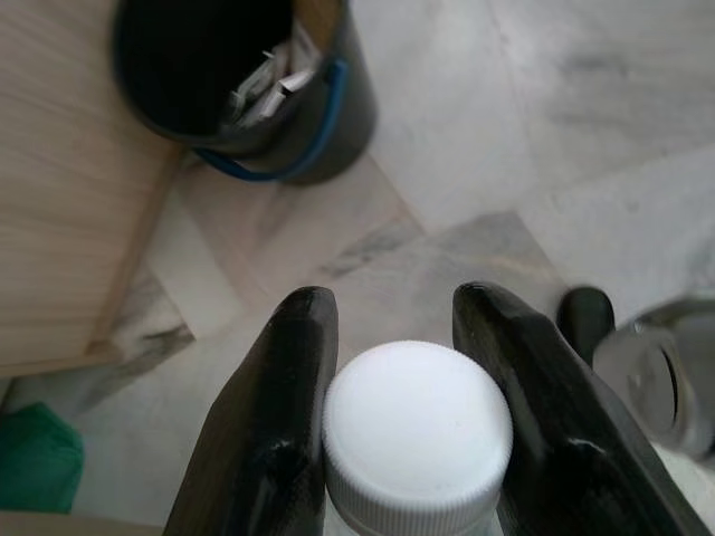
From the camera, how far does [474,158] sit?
0.67m

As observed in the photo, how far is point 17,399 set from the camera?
2.977 feet

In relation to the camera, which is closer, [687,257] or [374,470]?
[374,470]

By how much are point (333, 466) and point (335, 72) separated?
0.47 m

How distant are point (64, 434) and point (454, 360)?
101.7cm

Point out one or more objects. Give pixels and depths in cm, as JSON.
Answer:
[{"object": "white screw cap", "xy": [416, 429], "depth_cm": 6.3}]

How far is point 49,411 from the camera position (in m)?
0.87

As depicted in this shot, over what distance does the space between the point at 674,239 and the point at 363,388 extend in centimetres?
66.0

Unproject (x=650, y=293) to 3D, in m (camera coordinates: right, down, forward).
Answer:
(0.376, 0.037, 0.587)

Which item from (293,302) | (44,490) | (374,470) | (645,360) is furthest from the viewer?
(44,490)

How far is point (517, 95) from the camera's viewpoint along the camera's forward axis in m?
0.66

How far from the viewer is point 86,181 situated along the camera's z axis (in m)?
0.62

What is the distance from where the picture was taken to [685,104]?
0.60 meters

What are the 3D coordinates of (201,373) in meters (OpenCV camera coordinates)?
(-0.275, 0.187, 0.779)

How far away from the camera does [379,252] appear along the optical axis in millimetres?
694

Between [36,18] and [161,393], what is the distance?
591 mm

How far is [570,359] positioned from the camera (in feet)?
0.22

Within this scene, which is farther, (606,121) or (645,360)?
(606,121)
